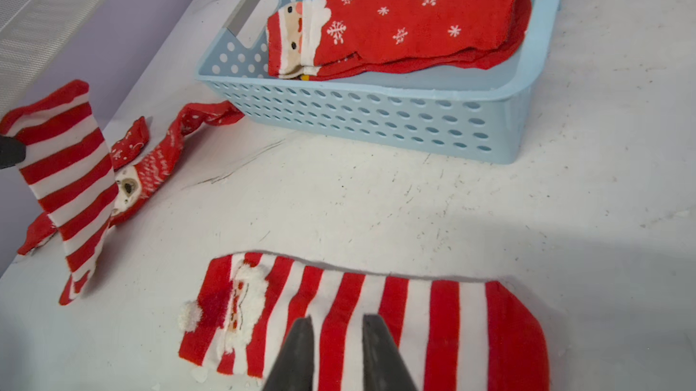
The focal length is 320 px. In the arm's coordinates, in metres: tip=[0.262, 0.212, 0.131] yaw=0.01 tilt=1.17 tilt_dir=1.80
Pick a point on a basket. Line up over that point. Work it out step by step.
Basket: pixel (352, 112)
Spot straight below the gripper: (426, 369)
Error right in the picture ≈ -0.019 m
Error up in the picture ≈ 0.146 m
Picture right, in the arm's axes = (cos(yaw), sin(yaw)) = (cos(0.01), sin(0.01)) = (1.000, 0.010)
Picture up, in the arm's axes = (-sin(yaw), cos(yaw)) = (-0.010, 1.000)
Move = error right × picture right + error up × picture up = -0.019 × (1.000, 0.010) + 0.146 × (-0.010, 1.000) = (-0.020, 0.146) m
Target = tip + move = (0.262, 0.212) + (-0.020, 0.146) = (0.242, 0.358) m
Distance to move = √((-0.020)² + 0.146²) = 0.147 m
Lined up to begin with (within 0.02 m)? 0.147 ≥ 0.02, so no
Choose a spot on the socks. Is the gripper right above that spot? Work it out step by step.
Socks: pixel (453, 332)
Spot straight below the gripper: (426, 369)
Error right in the picture ≈ 0.017 m
Error up in the picture ≈ 0.016 m
Picture right, in the arm's axes = (cos(yaw), sin(yaw)) = (cos(0.01), sin(0.01)) = (1.000, 0.010)
Picture up, in the arm's axes = (-sin(yaw), cos(yaw)) = (-0.010, 1.000)
Move = error right × picture right + error up × picture up = 0.017 × (1.000, 0.010) + 0.016 × (-0.010, 1.000) = (0.017, 0.016) m
Target = tip + move = (0.262, 0.212) + (0.017, 0.016) = (0.279, 0.228) m
Distance to move = √(0.017² + 0.016²) = 0.023 m
Lined up (within 0.02 m)? 0.023 ≥ 0.02, so no
